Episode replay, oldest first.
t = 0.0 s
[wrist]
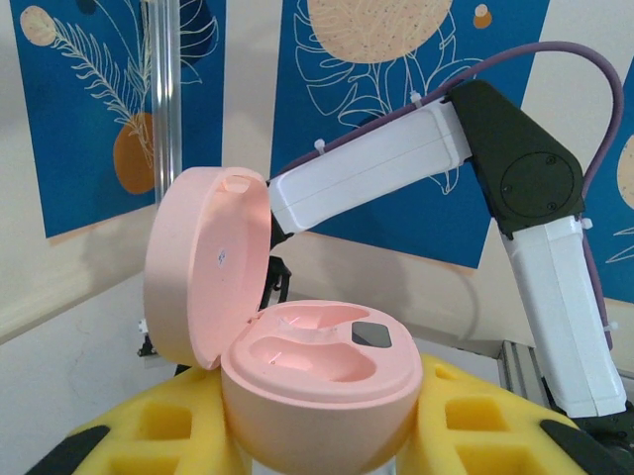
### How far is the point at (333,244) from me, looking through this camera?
30.6 in

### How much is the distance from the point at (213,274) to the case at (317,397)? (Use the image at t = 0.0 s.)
1.3 in

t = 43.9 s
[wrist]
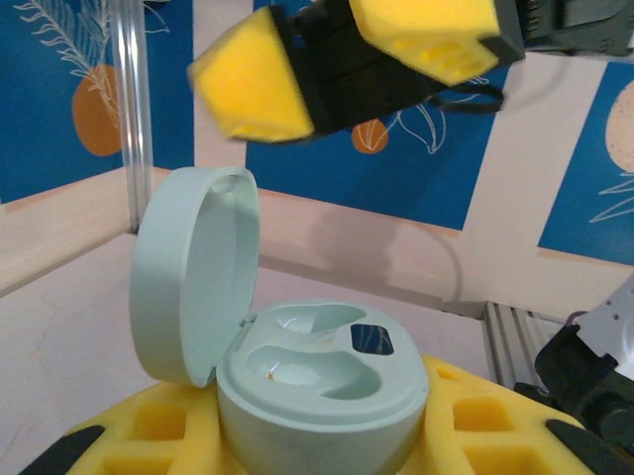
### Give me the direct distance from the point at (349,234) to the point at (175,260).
27.4 in

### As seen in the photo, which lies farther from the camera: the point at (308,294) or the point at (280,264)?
the point at (280,264)

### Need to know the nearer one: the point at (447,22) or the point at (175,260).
the point at (175,260)

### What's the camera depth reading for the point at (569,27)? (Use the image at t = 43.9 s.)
8.1 in

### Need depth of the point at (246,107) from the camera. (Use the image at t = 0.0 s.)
29.8 in

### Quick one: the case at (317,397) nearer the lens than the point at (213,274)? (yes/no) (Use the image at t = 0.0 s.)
yes

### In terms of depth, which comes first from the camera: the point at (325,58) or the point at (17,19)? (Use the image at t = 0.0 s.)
the point at (17,19)

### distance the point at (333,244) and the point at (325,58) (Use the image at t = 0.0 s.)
13.5 in

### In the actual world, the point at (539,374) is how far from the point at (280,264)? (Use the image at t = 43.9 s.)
20.2 in

